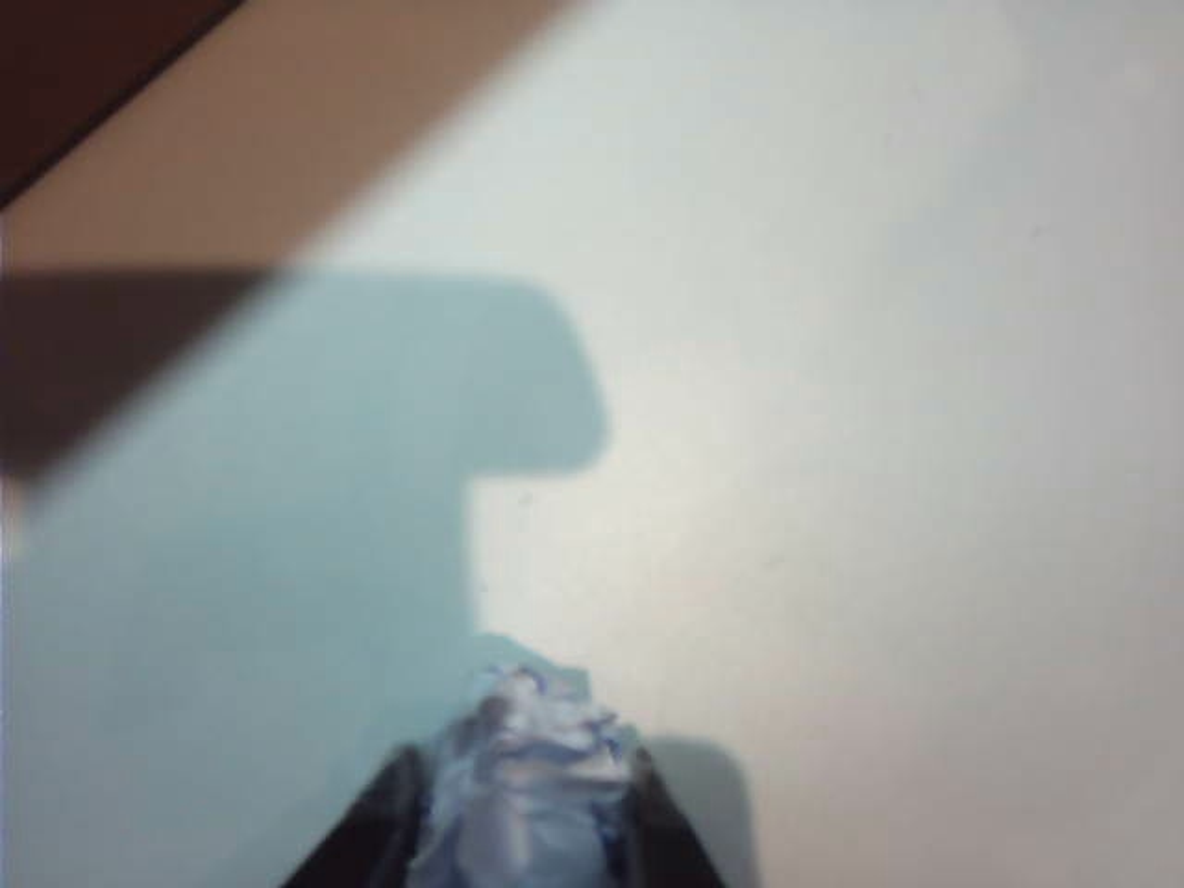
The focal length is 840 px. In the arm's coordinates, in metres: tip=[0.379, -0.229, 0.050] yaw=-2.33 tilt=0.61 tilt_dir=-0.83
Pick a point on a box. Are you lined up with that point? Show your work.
Box: at (111, 167)
Spot straight below the gripper: (526, 777)
Gap right in the picture: about -0.054 m
Gap up in the picture: about 0.071 m
Picture right, in the arm's axes = (cos(yaw), sin(yaw)) = (cos(-2.33), sin(-2.33)) = (-0.688, -0.725)
Picture up, in the arm's axes = (-sin(yaw), cos(yaw)) = (0.725, -0.688)
Move = gap right * picture right + gap up * picture up = -0.054 * (-0.688, -0.725) + 0.071 * (0.725, -0.688) = (0.089, -0.010) m
Target = tip + move = (0.379, -0.229) + (0.089, -0.010) = (0.468, -0.239) m
Distance to move = sqrt(0.089^2 + (-0.010)^2) = 0.090 m
Lined up (within 0.02 m)? 0.090 >= 0.02, so no
